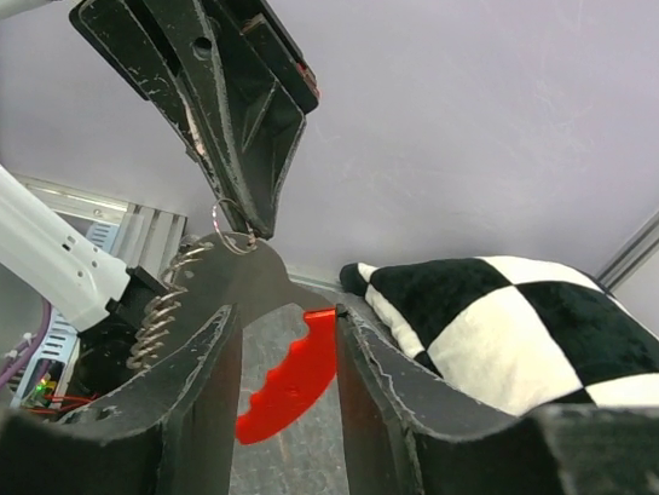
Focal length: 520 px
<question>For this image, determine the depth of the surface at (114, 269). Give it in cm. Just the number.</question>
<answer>48.0</answer>
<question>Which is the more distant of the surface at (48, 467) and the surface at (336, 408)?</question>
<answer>surface at (336, 408)</answer>
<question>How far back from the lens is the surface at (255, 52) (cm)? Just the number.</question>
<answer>23.5</answer>
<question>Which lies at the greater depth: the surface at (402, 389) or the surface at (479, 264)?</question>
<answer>surface at (479, 264)</answer>
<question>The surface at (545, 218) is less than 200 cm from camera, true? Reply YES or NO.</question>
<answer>YES</answer>
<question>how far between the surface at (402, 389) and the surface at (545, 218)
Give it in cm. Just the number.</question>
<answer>84.5</answer>
